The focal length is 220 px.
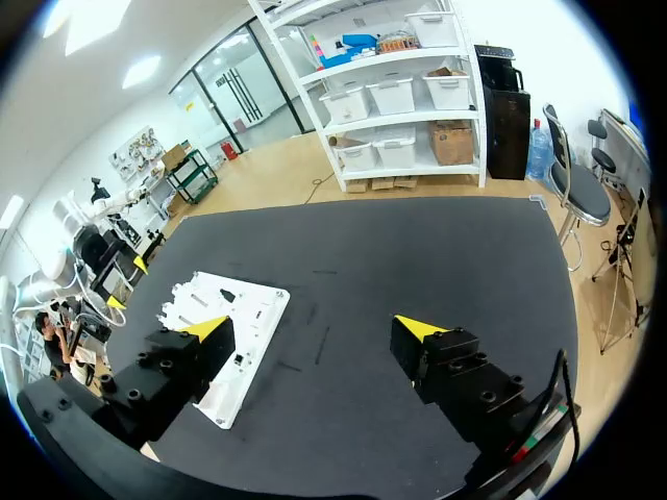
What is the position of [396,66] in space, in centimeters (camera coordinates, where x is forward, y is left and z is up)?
(115.3, -55.2, 130.0)

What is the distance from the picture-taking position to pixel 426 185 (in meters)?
1.404

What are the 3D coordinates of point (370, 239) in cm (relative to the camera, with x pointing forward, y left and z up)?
(37.2, -8.4, 0.8)

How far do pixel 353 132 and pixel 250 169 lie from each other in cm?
189.9

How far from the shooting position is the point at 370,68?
1.239m

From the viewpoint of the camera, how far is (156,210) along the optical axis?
310.3 cm

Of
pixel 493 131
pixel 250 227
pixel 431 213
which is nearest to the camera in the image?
pixel 431 213

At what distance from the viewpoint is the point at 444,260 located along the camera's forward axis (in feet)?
0.945

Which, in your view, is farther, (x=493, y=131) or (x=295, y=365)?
(x=493, y=131)

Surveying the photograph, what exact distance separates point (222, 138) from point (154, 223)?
6.601ft

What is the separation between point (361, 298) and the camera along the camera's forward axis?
1.000 ft

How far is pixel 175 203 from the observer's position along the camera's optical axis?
3048mm

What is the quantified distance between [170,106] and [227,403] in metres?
4.888

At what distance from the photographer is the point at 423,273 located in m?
0.290

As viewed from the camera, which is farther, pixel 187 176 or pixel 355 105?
pixel 187 176

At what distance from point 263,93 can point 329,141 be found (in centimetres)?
229.7

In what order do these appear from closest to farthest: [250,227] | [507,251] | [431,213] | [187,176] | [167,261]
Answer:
[507,251] < [431,213] < [250,227] < [167,261] < [187,176]

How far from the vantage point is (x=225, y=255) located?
0.510m

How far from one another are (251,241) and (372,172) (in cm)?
125.9

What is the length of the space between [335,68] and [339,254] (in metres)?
1.292

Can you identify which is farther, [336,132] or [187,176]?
[187,176]

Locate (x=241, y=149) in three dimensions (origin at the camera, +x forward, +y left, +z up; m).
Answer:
(3.570, 1.449, 1.710)

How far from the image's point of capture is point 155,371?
0.046 metres
